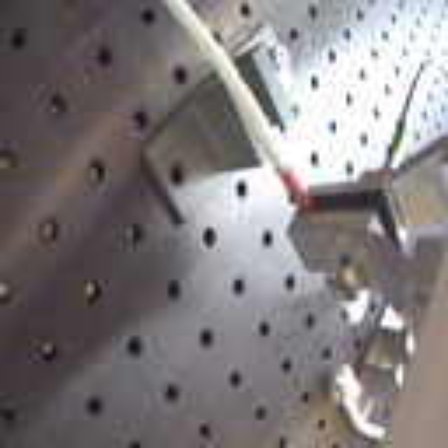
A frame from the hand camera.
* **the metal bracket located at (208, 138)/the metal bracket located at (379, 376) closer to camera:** The metal bracket located at (208, 138).
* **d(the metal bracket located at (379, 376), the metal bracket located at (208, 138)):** 6.6 inches.
